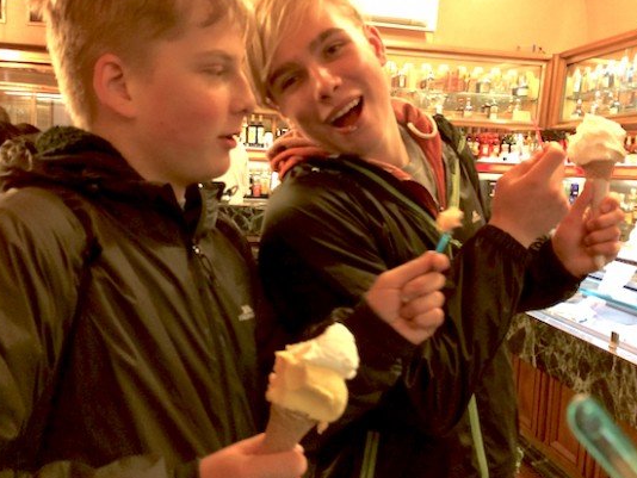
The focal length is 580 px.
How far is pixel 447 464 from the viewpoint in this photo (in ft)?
3.95

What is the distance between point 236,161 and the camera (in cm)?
492

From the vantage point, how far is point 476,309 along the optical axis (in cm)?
105

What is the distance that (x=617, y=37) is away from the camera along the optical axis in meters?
5.07

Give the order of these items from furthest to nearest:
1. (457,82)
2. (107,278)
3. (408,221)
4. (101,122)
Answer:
(457,82) → (408,221) → (101,122) → (107,278)

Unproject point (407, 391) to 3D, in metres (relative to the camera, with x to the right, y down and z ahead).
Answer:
(0.16, 0.28, 1.07)

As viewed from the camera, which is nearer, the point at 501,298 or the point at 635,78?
the point at 501,298

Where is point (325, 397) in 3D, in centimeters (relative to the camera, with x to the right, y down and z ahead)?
(1, 19, 69)

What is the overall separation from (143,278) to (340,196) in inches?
18.5

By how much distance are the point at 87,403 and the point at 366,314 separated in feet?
1.45

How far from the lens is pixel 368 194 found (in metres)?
1.26

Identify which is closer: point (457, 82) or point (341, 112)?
point (341, 112)

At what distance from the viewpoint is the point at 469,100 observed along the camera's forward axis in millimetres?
6105

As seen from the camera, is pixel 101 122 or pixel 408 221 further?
pixel 408 221

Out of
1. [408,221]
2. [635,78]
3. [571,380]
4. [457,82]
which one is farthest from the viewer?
[457,82]

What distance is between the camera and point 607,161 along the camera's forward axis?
1487mm

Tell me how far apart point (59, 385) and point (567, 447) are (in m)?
3.04

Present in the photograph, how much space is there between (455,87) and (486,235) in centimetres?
532

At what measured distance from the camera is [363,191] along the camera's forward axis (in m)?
1.26

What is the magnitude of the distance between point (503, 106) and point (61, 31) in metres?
5.80

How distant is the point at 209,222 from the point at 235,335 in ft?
0.73

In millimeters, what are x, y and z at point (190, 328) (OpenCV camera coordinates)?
(-213, 149, 962)

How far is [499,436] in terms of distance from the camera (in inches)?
49.8
